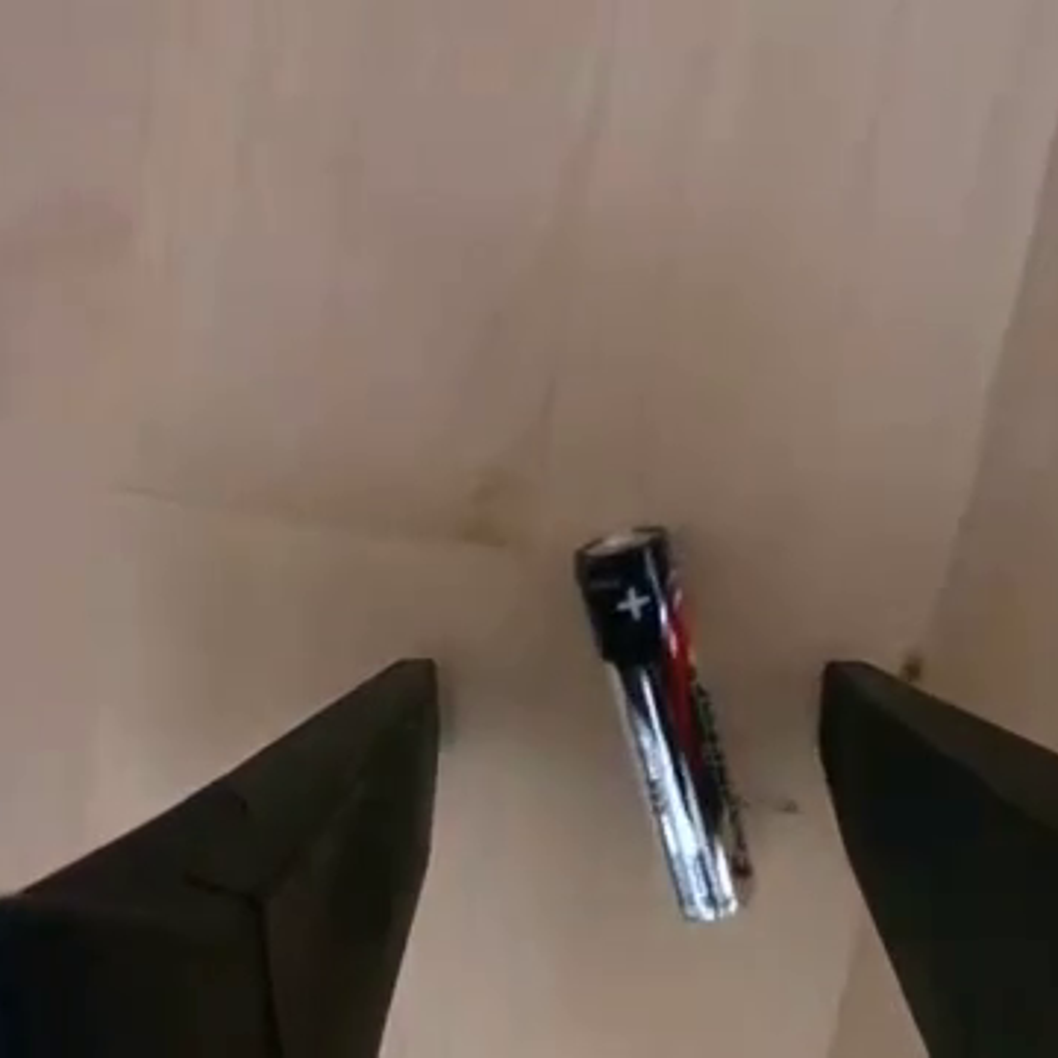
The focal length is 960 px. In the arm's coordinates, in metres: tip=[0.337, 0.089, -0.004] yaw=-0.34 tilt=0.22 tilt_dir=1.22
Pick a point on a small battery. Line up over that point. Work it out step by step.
Small battery: at (624, 562)
Where the gripper would land: (651, 704)
Offset right in the picture: about -0.004 m
Offset up in the picture: about 0.017 m
Picture right, in the arm's axes = (cos(yaw), sin(yaw)) = (cos(-0.34), sin(-0.34)) = (0.943, -0.333)
Picture up, in the arm's axes = (-sin(yaw), cos(yaw)) = (0.333, 0.943)
Move = offset right * picture right + offset up * picture up = -0.004 * (0.943, -0.333) + 0.017 * (0.333, 0.943) = (0.002, 0.017) m
New position = tip + move = (0.337, 0.089) + (0.002, 0.017) = (0.339, 0.106) m
Length of the move = sqrt(0.002^2 + 0.017^2) = 0.017 m
Already lined up (within 0.02 m)? 0.017 < 0.02, so yes
